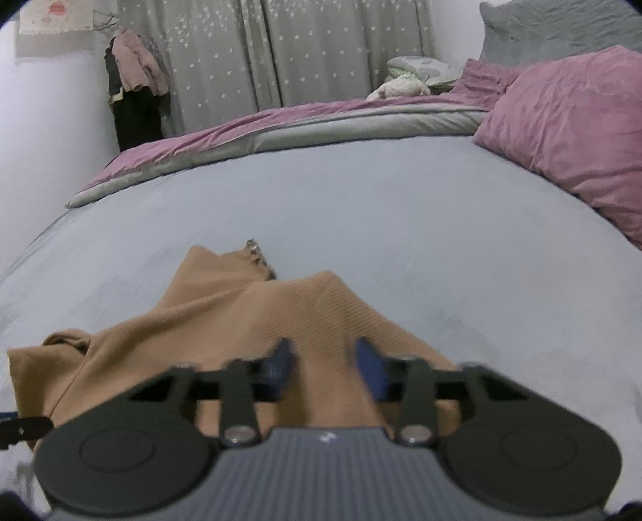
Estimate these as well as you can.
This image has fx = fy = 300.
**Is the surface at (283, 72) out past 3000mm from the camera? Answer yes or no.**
No.

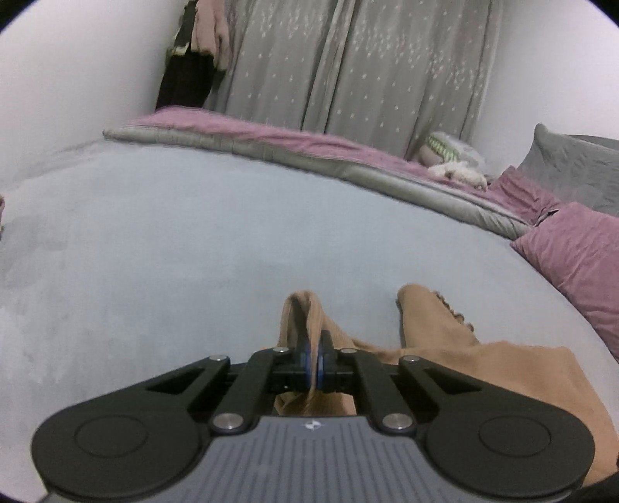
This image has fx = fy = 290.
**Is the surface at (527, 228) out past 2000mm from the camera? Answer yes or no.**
No.

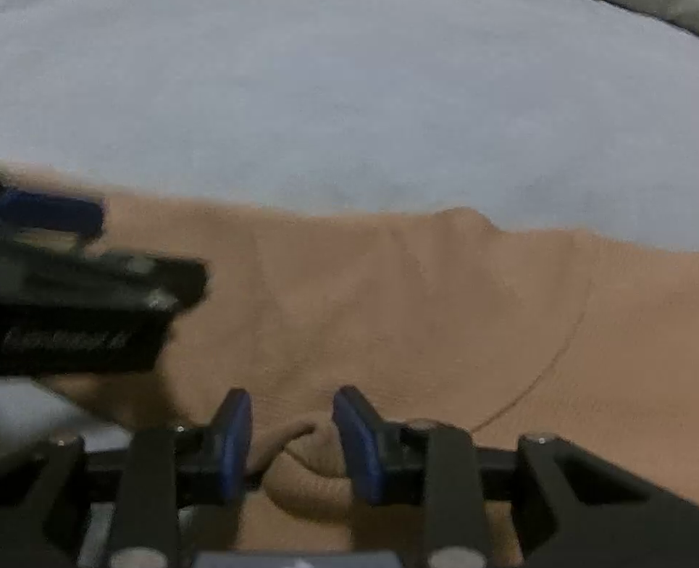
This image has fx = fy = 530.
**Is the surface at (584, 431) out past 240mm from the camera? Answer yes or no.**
No.

